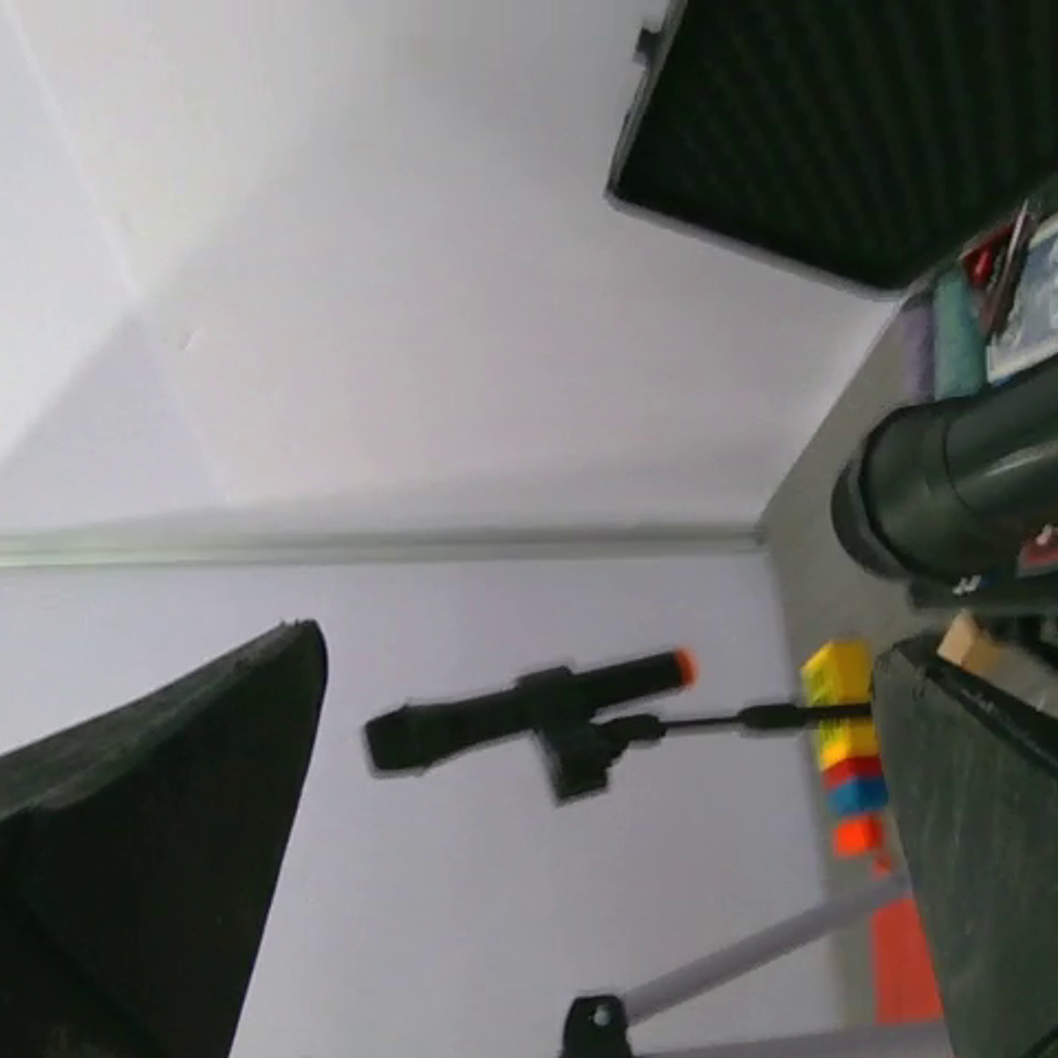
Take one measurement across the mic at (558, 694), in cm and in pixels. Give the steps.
Real span ≈ 23.9 cm
Endpoints: (368, 751), (691, 655)
Apparent span = √((691 − 368)² + (751 − 655)²) = 337 px
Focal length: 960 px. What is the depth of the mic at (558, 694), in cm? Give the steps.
Depth = focal length × real span ÷ apparent span = 960 × 23.9 ÷ 337 = 68.1 cm
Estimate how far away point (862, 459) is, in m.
0.25
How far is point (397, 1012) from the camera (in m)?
0.92
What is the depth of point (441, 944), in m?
0.94
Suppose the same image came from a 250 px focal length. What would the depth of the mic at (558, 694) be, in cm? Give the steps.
Depth = focal length × real span ÷ apparent span = 250 × 23.9 ÷ 337 = 17.7 cm
